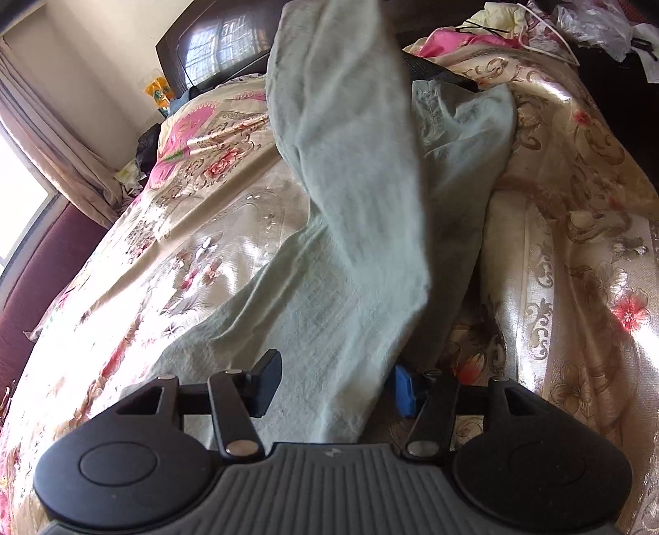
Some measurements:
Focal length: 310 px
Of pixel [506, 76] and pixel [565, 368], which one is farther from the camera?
pixel [506, 76]
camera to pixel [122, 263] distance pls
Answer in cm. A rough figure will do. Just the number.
60
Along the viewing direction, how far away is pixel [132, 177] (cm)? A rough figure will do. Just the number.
164
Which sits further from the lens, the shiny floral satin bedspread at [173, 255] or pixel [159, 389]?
shiny floral satin bedspread at [173, 255]
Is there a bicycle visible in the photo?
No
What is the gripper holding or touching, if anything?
A grey-green cloth
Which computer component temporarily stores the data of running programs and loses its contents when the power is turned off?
Random-access memory (RAM)
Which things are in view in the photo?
Gripper, grey-green cloth, floral bedspread, dark headboard, curtain, window, white cable, plastic bag
